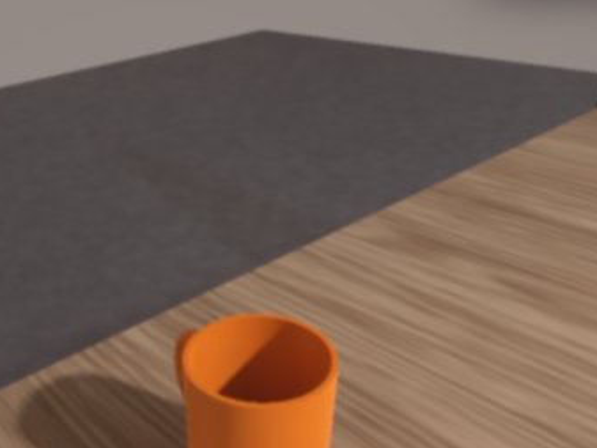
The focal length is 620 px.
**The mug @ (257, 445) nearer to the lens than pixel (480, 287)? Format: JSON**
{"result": true}

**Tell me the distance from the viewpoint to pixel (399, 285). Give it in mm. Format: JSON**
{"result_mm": 600}

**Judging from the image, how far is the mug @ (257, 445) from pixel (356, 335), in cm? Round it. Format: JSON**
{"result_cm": 23}

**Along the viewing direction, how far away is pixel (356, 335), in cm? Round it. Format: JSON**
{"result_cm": 52}

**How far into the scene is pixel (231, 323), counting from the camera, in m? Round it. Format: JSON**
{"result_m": 0.36}

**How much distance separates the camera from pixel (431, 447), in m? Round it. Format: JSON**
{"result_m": 0.41}

